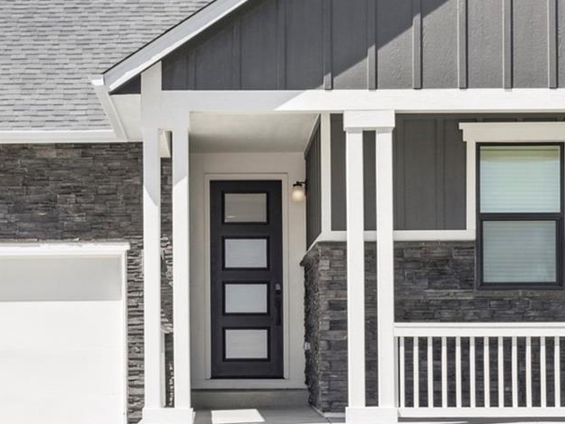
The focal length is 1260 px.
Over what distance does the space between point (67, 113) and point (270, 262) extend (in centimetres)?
294

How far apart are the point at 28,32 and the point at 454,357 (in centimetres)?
702

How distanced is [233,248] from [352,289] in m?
4.00

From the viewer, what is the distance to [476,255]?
12505 mm

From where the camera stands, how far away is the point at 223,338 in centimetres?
1473

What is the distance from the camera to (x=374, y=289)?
12598 millimetres

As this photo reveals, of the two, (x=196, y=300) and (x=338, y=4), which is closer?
(x=338, y=4)

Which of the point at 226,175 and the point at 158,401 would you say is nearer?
the point at 158,401

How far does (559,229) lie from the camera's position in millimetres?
12623

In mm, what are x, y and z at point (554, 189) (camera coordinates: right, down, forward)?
(2689, -228, 12608)

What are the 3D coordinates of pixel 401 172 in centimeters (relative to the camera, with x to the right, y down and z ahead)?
(116, -39, 1246)

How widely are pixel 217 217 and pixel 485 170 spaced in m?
3.60

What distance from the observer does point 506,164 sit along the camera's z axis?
494 inches

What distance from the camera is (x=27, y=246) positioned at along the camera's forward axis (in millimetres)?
13722

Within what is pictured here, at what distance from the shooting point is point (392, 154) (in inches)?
449

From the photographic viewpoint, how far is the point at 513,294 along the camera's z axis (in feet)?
41.2

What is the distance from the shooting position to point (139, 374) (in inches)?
543

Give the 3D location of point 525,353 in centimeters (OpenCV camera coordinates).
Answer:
(227, 132, 1193)

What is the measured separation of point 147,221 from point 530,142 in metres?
3.98

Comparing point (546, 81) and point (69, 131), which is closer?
point (546, 81)

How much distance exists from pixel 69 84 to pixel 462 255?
5079 millimetres
